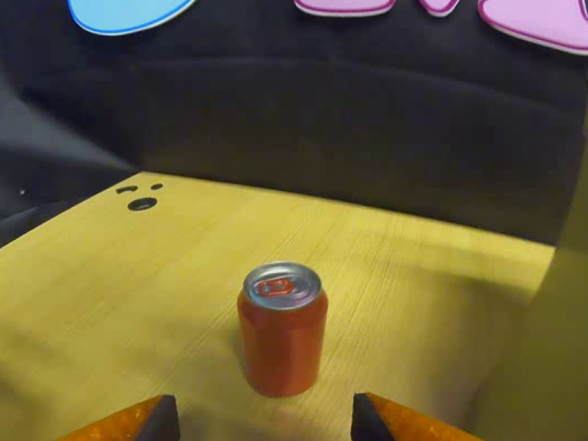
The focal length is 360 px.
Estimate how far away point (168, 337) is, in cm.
35.1
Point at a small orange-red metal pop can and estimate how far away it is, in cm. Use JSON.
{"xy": [282, 330], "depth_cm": 22.9}
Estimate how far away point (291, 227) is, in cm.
53.6
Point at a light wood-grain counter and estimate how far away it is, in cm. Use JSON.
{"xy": [86, 308], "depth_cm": 38.6}
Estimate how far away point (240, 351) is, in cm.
33.4
